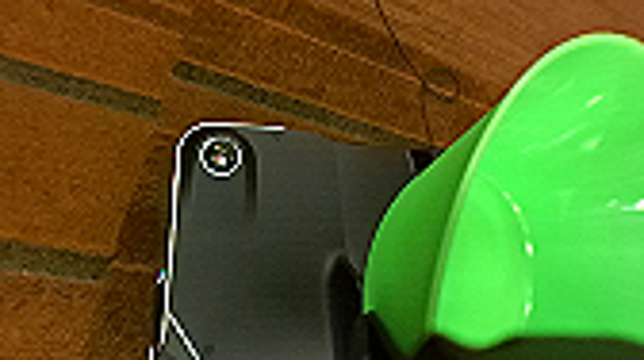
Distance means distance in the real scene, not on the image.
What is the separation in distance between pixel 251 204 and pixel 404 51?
785mm

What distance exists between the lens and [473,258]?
17.0 cm

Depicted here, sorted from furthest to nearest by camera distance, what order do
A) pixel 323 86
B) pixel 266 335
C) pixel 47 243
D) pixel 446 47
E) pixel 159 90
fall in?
pixel 446 47 → pixel 323 86 → pixel 159 90 → pixel 47 243 → pixel 266 335

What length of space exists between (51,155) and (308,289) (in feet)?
1.786

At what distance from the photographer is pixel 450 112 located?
1059 millimetres

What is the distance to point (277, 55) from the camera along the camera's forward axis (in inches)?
34.47

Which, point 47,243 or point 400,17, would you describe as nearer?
point 47,243

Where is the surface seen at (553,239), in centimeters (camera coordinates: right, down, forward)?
(11.6, 3.0, 17.4)

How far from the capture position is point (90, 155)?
66.3 cm

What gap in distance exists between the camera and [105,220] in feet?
2.121

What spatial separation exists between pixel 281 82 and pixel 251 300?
57.7 cm

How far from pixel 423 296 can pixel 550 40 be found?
1555 mm

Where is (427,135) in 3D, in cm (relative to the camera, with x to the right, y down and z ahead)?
(30.4, -12.8, 100.5)

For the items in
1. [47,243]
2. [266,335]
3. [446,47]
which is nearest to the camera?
[266,335]

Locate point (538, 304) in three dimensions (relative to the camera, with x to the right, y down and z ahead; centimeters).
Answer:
(10.7, 6.2, 17.2)

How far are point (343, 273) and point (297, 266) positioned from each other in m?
0.071

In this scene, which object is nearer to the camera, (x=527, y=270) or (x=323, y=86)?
(x=527, y=270)

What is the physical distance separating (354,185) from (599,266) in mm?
366

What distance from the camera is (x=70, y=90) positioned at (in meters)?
0.677

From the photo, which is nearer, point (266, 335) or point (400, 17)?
point (266, 335)

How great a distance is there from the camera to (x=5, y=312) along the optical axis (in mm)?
568

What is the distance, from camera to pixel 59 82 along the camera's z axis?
0.673 metres

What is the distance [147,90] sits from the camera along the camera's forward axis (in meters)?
0.730
